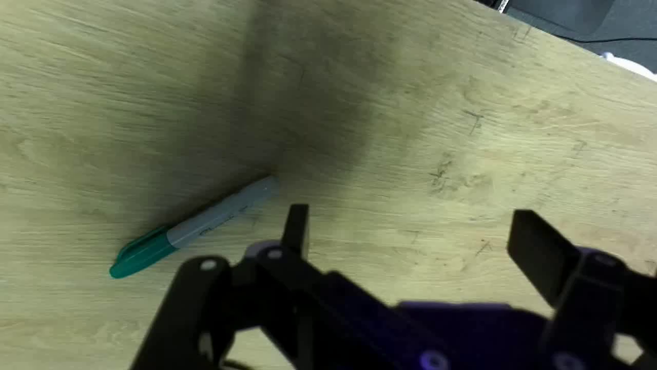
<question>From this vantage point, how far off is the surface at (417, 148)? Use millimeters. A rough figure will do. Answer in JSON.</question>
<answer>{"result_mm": 313}</answer>
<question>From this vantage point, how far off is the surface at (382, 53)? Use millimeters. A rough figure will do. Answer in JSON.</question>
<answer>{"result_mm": 264}</answer>
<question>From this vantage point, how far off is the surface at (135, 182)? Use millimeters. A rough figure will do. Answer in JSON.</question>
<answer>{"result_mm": 260}</answer>
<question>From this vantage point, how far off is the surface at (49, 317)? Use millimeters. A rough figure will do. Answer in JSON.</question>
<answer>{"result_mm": 300}</answer>
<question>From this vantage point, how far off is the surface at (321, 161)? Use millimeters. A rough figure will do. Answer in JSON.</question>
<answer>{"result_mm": 293}</answer>
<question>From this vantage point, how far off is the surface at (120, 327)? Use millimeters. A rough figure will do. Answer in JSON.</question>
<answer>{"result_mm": 325}</answer>
